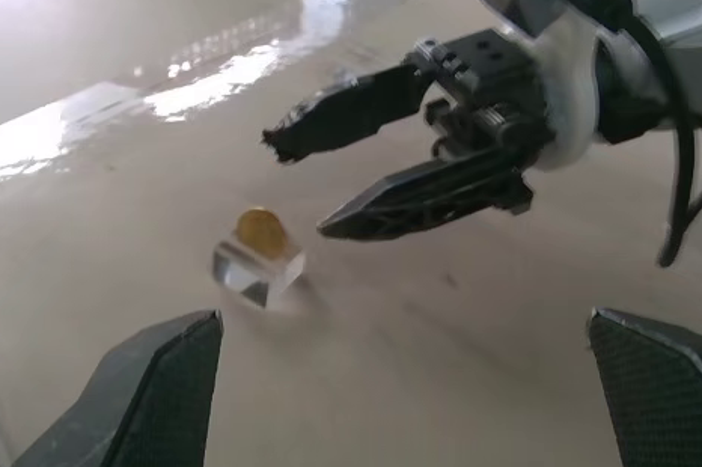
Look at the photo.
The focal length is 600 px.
Measure the width of the small shiny gold coin at [262, 232] from the image. Answer in centimeters.
Answer: About 2.4 cm
